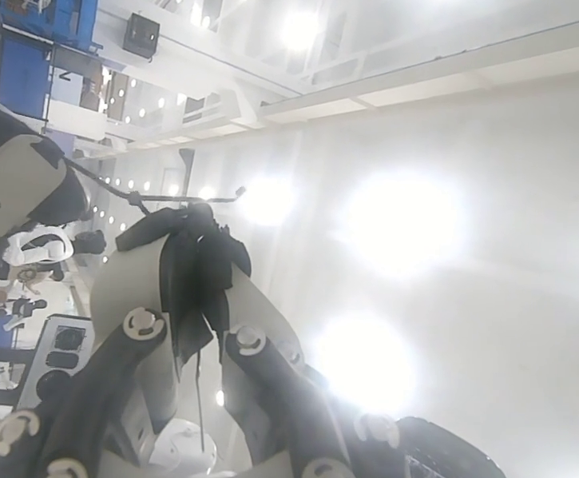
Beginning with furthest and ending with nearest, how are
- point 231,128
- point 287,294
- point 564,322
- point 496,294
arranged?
point 231,128, point 287,294, point 496,294, point 564,322

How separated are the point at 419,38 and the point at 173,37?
4.239 meters

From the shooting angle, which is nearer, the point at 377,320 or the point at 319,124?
the point at 377,320

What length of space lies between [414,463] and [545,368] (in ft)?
15.631

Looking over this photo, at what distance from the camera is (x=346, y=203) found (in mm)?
6884

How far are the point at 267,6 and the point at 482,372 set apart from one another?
7.517 meters

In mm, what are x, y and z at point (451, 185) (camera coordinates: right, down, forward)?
(2136, -752, 5733)

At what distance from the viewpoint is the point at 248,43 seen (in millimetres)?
7817

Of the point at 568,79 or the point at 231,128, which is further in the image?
the point at 231,128

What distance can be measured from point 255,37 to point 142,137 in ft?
11.363

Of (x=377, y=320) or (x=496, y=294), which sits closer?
(x=496, y=294)

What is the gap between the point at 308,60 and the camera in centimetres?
759.8

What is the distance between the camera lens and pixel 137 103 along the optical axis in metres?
8.283

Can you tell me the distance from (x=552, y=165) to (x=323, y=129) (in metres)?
3.708

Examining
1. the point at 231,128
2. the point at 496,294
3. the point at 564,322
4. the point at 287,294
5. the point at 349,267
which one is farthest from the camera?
the point at 231,128

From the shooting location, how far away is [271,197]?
7.839m

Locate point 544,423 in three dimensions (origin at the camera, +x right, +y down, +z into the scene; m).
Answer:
(2.520, 1.923, 4.419)

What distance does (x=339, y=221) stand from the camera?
6.885 meters

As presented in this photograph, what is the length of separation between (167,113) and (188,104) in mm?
603

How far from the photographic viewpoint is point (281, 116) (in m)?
7.726

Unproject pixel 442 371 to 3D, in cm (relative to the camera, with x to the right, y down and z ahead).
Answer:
(187.6, 173.3, 523.8)

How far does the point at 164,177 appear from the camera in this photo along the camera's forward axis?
8835 mm

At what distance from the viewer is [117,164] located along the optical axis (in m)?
9.095
